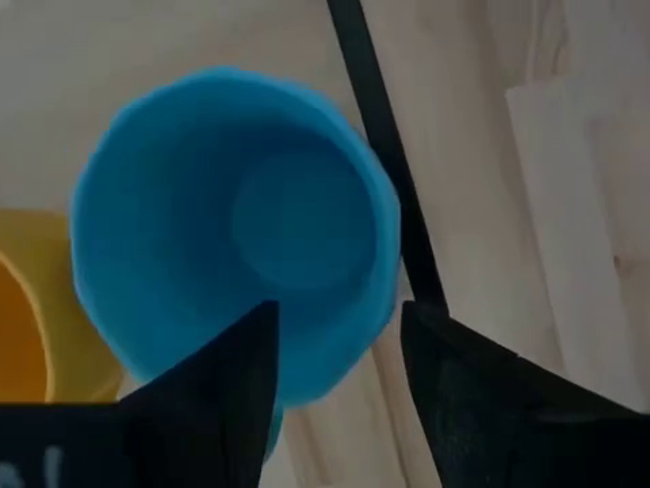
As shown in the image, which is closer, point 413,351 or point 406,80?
point 413,351

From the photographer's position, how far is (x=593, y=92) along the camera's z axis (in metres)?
0.307

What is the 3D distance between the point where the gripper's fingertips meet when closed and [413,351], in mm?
19

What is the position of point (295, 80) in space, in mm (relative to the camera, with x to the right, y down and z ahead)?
(-13, -72, 194)

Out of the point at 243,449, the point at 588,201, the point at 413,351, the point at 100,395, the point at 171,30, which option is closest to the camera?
the point at 243,449

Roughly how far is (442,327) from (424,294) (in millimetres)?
108

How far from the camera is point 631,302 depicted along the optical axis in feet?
1.050

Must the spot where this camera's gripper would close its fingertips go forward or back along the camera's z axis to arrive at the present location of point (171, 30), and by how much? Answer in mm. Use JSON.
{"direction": "forward", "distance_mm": 91}

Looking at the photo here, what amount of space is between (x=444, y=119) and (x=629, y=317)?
0.640ft

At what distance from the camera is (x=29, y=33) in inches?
8.36

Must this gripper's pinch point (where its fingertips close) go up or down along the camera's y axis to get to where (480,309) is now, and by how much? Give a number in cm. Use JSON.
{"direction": "down", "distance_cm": 3.0}

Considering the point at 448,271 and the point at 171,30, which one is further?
the point at 448,271

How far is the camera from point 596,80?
305 mm

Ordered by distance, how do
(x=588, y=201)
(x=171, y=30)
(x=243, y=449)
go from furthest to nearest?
1. (x=588, y=201)
2. (x=171, y=30)
3. (x=243, y=449)

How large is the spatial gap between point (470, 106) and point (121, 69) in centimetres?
23.3

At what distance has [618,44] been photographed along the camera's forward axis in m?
0.301

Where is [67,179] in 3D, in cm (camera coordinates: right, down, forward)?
(-13.1, -3.3, 21.6)

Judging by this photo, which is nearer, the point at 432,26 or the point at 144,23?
the point at 144,23

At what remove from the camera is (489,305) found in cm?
33.6

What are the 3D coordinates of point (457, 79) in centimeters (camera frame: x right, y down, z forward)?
(9.4, -11.8, 31.9)

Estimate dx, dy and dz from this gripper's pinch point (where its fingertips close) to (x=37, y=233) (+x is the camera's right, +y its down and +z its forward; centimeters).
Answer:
(-9.9, -2.3, 2.7)

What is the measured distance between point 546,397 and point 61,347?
5.00 inches

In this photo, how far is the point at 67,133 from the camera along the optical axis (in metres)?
0.214

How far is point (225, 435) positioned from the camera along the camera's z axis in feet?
0.192

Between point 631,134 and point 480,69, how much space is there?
4.39 inches

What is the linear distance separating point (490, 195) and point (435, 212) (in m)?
0.041

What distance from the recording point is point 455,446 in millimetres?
79
